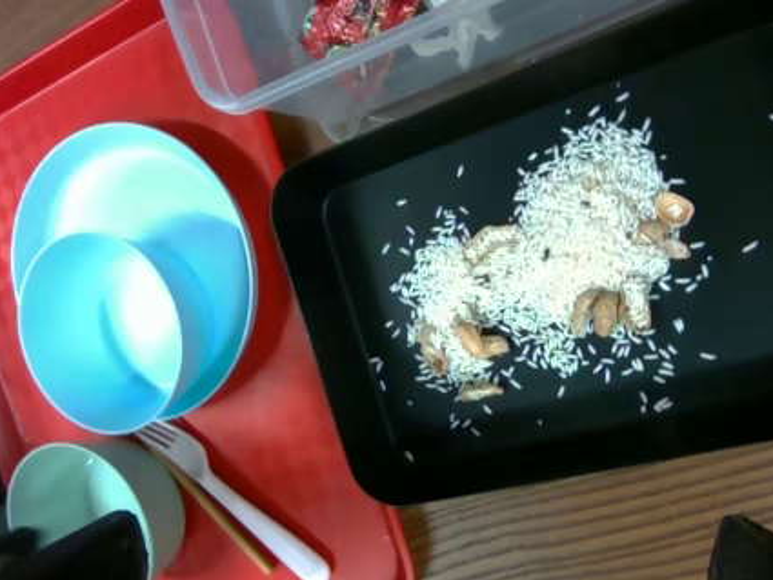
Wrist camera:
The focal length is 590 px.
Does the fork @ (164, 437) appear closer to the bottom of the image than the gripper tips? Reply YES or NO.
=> NO.
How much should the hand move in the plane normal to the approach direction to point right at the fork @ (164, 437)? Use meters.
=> The gripper should go 0.176 m left and 0.158 m down.
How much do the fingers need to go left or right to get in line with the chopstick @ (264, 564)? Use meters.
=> 0.106 m left, more or less.
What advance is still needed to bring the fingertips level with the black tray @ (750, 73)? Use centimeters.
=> Still 21.9 cm.
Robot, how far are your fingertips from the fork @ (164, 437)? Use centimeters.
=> The gap is 34.5 cm.
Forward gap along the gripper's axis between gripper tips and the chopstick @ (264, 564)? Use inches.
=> Around 8.2 in to go.
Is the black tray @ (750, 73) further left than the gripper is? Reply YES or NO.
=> NO
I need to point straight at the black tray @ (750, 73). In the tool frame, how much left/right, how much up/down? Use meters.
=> You'd move 0.145 m right and 0.065 m up.
